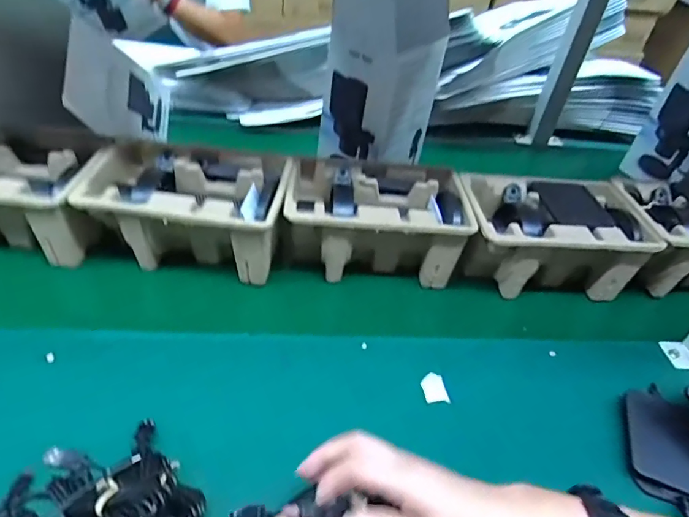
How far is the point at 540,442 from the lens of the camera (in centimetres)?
55.2

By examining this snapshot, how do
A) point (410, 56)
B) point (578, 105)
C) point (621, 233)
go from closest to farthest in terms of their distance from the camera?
point (621, 233)
point (410, 56)
point (578, 105)

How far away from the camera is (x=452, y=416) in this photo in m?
0.591

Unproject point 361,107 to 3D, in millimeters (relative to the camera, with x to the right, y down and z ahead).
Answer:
(24, -218, 687)

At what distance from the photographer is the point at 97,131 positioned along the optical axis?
57.9 cm

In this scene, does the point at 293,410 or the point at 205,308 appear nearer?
the point at 293,410

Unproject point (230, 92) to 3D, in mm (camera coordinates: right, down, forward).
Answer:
(-227, -332, 950)

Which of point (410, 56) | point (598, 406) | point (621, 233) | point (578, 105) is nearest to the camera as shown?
point (598, 406)

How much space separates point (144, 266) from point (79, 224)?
0.319 feet

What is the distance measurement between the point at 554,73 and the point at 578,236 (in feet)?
1.605

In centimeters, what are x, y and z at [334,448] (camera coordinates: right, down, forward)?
(-0.7, 13.9, 34.8)

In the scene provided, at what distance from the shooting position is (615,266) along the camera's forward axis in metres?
0.595

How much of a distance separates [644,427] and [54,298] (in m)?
0.687

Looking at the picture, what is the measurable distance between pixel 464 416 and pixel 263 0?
1.780 m

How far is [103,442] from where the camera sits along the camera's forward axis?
0.542 meters

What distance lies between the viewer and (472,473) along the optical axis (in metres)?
0.579

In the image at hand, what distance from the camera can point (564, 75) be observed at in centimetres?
89.4

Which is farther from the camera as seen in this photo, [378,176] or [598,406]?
[378,176]

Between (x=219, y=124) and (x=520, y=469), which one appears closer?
(x=520, y=469)

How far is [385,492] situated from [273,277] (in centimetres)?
38.8

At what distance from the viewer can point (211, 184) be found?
1.975 feet

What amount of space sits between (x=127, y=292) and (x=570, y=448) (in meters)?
0.562

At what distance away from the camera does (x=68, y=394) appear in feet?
1.750
